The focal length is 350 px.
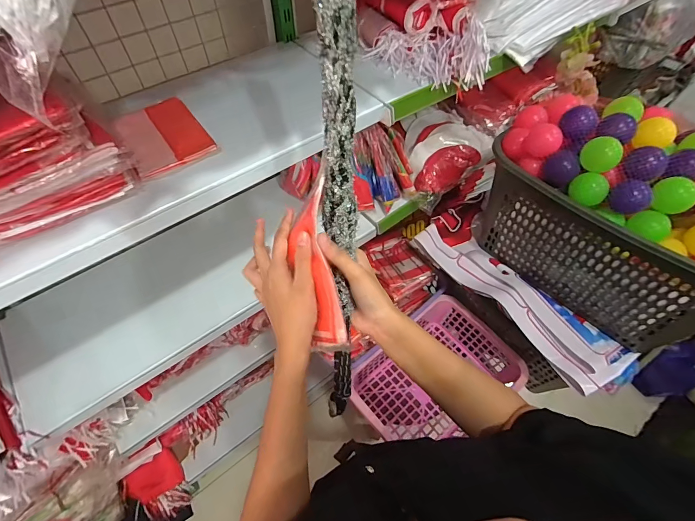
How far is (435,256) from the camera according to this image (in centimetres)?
91.9

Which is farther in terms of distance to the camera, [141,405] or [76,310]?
[141,405]

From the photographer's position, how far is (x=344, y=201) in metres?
0.376

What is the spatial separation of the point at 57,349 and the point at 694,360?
1956 mm

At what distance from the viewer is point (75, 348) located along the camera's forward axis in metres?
0.763

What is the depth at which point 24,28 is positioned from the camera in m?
0.231

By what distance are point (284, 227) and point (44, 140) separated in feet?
0.982

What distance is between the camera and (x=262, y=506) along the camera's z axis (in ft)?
1.200

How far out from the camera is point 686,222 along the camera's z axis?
23.70 inches

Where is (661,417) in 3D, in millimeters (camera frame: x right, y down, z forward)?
(1164, 584, 1316)

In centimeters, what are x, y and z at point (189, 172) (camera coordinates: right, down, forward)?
(-25.6, -14.3, 56.1)

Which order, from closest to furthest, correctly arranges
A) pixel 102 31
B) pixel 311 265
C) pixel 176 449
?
1. pixel 311 265
2. pixel 102 31
3. pixel 176 449

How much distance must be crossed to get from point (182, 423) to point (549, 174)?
51.88 inches

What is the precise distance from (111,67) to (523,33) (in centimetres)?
86.3

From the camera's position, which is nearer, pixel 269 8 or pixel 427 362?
pixel 427 362

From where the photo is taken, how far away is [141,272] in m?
0.839

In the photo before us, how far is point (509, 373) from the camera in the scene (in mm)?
931

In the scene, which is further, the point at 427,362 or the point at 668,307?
the point at 668,307

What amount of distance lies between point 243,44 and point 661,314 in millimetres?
1009

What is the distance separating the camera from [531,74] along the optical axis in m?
1.080

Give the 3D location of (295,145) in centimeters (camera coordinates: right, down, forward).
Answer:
(-9.0, -20.0, 60.6)

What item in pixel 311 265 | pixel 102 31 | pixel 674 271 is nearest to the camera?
pixel 311 265

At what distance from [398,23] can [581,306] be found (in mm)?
726
